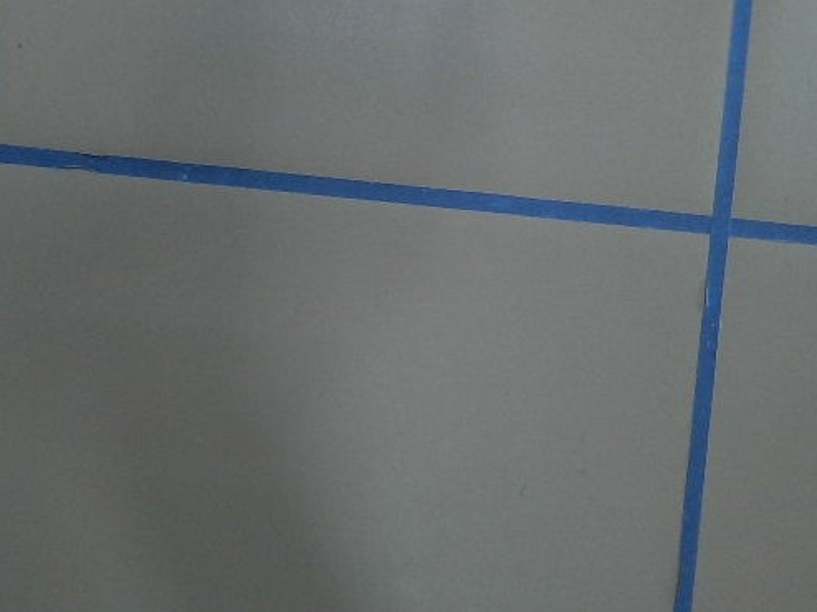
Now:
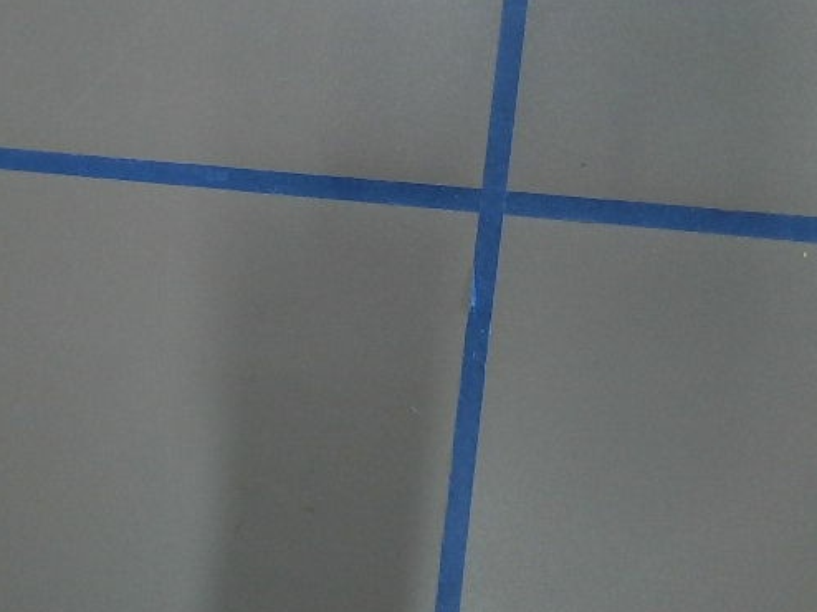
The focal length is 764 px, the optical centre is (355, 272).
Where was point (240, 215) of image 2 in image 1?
[520, 235]
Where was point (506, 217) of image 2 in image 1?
[731, 238]
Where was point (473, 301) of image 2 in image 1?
[707, 303]
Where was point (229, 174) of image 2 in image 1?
[510, 201]
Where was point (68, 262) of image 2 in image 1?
[368, 274]
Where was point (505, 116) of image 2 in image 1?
[729, 161]
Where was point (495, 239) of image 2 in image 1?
[722, 255]
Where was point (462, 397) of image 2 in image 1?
[699, 378]
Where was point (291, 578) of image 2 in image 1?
[566, 528]
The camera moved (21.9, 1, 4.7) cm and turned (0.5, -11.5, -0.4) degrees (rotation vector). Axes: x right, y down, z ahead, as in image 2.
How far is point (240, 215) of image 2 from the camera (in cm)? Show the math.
Match in image 1: (520, 235)
Lens distortion: small
Without the rotation = (520, 235) rotated by (-0.5, 11.5, 0.4) degrees = (690, 241)
Shift in x = 690 - 240 = 450 px
Pixels from centre = 690 - 355 = 335 px
Depth = (focal length * move right - pixels from centre * move ahead) / shift = (764 * 21.9 - 335 * 4.7) / 450 = (16731.6 - 1574.5) / 450 = 15157.1 / 450 = 33.7 cm
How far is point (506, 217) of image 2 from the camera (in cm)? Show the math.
Match in image 1: (731, 238)
Lens distortion: small
Without the rotation = (731, 238) rotated by (-0.5, 11.5, 0.4) degrees = (946, 244)
Shift in x = 946 - 506 = 440 px
Pixels from centre = 946 - 355 = 591 px
Depth = (focal length * move right - pixels from centre * move ahead) / shift = (764 * 21.9 - 591 * 4.7) / 440 = (16731.6 - 2777.7) / 440 = 13953.9 / 440 = 31.7 cm
